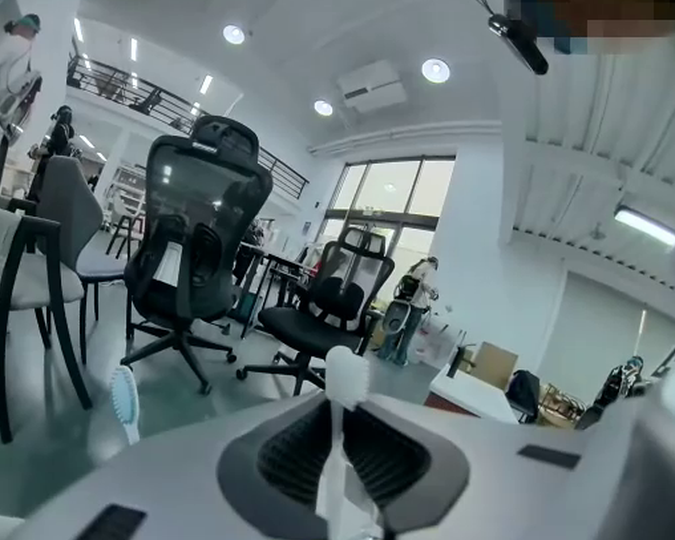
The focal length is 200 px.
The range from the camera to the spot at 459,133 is 356.4 cm.
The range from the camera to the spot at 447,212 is 350.6 cm.
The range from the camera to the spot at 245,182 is 66.1 cm.
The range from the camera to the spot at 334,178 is 574.5 cm.
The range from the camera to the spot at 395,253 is 433.2 cm.
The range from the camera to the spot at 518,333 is 230.7 cm.
